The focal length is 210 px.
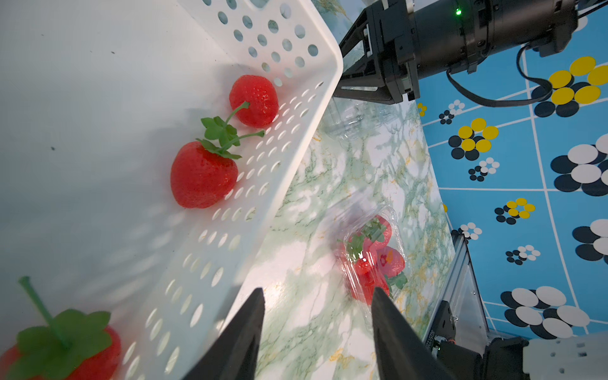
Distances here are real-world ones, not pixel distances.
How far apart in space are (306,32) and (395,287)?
261 millimetres

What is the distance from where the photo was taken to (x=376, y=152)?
1.121 ft

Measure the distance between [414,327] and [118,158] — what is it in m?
0.430

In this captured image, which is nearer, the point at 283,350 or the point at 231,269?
the point at 231,269

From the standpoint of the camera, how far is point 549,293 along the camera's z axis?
49.7cm

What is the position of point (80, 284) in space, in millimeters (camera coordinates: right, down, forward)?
(-125, 53, 114)

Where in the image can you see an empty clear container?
(345, 118)

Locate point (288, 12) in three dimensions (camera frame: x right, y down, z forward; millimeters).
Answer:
(-18, -110, 150)

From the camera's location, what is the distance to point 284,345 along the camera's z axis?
0.623 ft

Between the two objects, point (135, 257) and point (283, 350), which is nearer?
point (135, 257)

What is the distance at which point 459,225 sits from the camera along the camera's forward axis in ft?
1.911

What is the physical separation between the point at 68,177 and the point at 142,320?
85 millimetres

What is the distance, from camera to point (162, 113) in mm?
149

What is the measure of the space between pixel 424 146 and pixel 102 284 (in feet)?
1.758

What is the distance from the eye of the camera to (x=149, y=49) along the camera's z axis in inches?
5.83

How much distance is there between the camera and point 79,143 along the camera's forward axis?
120 mm

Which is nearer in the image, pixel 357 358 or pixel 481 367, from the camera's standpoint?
pixel 357 358

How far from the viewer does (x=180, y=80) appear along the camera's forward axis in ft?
0.521
